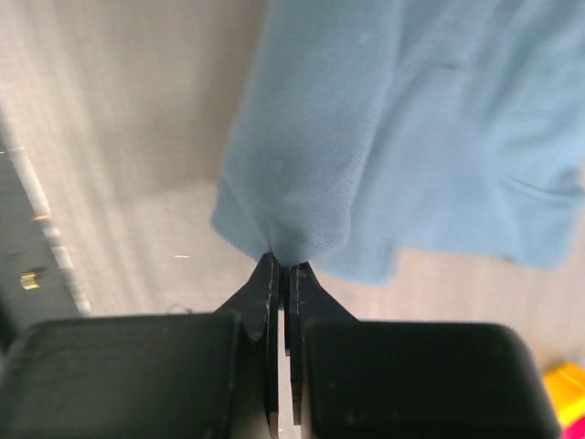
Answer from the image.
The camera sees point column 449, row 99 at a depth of 0.243 meters.
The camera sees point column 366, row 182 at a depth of 0.244 meters.
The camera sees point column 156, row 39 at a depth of 0.167 meters.
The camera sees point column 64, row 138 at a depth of 0.166 meters.
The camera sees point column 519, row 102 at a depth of 0.268 meters.
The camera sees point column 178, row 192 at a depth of 0.198 meters.
